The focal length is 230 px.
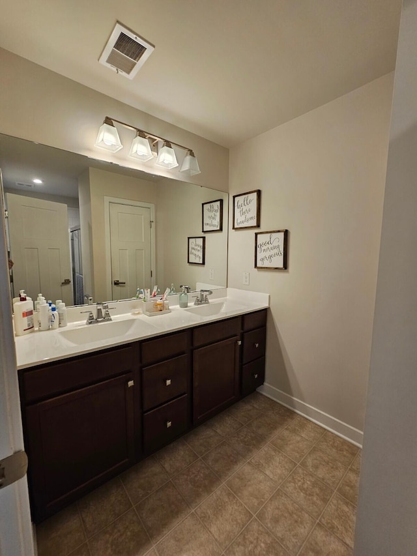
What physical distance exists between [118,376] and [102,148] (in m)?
1.52

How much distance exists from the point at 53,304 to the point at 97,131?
1207mm

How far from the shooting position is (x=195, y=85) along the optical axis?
1544 mm

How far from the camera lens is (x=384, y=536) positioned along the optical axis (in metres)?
0.66

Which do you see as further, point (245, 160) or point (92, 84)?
point (245, 160)

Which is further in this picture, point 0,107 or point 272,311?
point 272,311

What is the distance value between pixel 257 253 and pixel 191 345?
109 centimetres

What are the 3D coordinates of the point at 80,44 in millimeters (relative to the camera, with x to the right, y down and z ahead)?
(-683, -1244, 1253)

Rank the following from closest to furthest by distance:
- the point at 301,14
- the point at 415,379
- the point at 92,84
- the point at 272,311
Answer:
the point at 415,379
the point at 301,14
the point at 92,84
the point at 272,311

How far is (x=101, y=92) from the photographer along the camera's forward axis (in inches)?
62.6

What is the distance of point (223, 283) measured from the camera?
2.54m

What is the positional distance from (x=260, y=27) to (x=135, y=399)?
209 cm

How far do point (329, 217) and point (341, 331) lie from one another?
0.85 m

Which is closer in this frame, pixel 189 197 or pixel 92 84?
pixel 92 84

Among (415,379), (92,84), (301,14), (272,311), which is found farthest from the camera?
(272,311)

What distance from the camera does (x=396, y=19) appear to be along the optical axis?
1.10 metres

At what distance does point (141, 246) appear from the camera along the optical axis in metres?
1.98

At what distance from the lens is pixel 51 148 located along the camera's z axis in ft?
4.82

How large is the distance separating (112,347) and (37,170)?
119 centimetres

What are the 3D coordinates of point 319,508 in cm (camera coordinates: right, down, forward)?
(60, 124, 126)

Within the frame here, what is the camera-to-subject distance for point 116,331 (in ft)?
5.42

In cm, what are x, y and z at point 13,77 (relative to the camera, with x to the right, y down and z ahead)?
(-108, -111, 130)

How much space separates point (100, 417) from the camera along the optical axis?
125cm
